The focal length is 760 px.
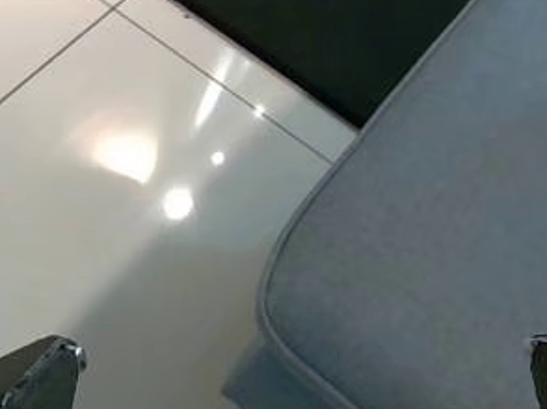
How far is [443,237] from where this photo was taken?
53.8cm

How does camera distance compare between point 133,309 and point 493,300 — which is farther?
point 133,309

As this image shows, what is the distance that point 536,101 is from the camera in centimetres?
65.4

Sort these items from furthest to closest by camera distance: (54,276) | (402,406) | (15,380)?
(54,276) > (402,406) > (15,380)

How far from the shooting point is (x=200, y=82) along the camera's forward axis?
106.8cm

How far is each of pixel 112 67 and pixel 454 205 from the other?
0.609 m

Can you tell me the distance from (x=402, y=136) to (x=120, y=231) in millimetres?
423

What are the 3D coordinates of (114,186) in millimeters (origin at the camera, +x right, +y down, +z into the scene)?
(-194, -21, 925)

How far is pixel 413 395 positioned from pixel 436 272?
3.45 inches

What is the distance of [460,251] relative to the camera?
53.5 cm

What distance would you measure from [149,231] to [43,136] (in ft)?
0.571

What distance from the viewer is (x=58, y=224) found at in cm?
87.3

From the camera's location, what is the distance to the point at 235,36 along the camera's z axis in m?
1.126

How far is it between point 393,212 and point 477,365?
120 mm

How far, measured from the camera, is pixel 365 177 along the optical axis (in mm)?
559

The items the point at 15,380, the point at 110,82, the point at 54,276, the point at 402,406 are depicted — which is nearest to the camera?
the point at 15,380

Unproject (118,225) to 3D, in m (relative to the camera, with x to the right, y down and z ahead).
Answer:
(-0.185, 0.026, 0.898)

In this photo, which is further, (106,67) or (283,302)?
(106,67)

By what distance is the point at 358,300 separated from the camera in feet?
1.634

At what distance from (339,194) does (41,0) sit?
26.55 inches

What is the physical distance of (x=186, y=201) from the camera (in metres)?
0.954

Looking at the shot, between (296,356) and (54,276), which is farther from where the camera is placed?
(54,276)

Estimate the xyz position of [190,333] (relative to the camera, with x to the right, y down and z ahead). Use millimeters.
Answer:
(-97, 148, 862)
